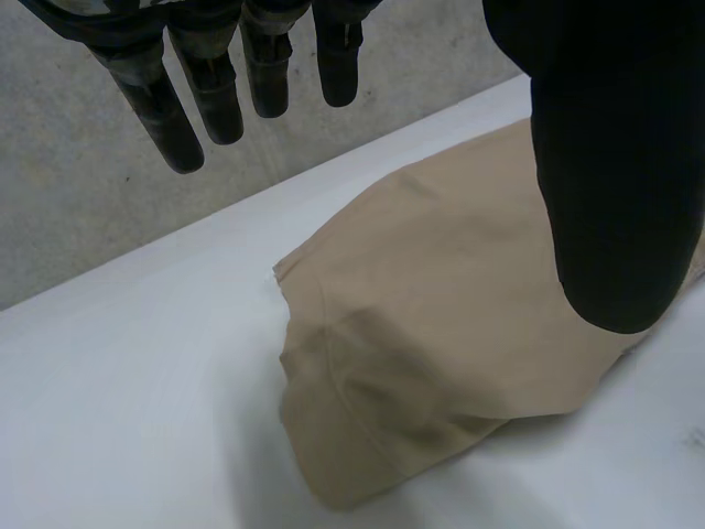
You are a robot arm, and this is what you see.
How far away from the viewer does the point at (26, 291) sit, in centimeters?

63.2

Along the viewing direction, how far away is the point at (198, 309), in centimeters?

40.1

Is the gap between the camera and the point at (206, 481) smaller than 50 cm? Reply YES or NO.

YES.

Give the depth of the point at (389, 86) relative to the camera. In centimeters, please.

77.7

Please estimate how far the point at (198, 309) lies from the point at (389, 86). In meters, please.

0.564

